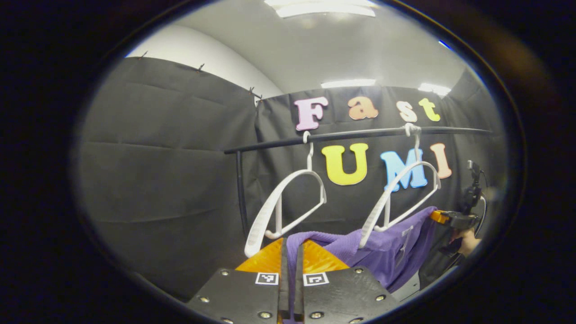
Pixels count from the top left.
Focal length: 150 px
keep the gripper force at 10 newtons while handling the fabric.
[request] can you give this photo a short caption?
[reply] gripper holding purple fabric near a clothes rail
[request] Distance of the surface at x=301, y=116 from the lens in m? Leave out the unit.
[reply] 1.109
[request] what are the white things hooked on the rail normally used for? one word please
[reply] hanging
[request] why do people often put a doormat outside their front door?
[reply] it lets people wipe dirt off their shoes before coming in.
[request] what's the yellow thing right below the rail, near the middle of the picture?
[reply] it's a yellow letter u on the dark backdrop.
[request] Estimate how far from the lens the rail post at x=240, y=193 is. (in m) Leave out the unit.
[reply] 0.433
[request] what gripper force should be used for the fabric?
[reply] the gripper force should be 10 newtons.
